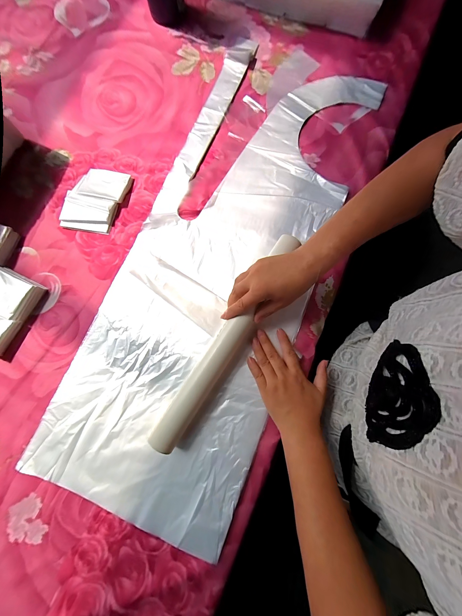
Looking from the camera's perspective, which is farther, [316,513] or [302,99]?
[302,99]

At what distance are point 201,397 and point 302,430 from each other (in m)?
0.142

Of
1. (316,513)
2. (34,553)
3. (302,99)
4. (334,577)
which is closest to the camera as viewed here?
(334,577)

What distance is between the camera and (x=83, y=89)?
45.0cm

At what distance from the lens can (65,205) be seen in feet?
1.303

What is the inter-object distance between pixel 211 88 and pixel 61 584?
2.706 feet

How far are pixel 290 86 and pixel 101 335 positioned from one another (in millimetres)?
579

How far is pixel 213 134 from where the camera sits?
427 millimetres

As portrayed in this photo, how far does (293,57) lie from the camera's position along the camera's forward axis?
1.490 feet

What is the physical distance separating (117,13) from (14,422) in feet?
2.648

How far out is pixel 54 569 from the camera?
30.3cm

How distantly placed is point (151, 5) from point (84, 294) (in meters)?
0.588

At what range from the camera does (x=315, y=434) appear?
0.983 feet

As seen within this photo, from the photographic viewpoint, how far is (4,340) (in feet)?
1.188

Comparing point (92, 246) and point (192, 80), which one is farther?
point (192, 80)

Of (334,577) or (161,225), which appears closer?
(334,577)

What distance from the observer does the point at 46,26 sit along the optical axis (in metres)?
0.478

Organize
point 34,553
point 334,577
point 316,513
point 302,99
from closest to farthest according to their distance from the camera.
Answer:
point 334,577 → point 316,513 → point 34,553 → point 302,99

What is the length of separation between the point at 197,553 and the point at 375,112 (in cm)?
77.0

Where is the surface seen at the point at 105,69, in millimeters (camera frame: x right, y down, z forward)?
(-250, -475, 455)

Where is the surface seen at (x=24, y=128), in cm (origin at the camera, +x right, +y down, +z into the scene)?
(-39.4, -34.2, 43.6)

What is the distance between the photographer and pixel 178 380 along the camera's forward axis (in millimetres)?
353

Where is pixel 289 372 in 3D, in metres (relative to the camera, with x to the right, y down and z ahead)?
(0.085, 0.094, 0.332)
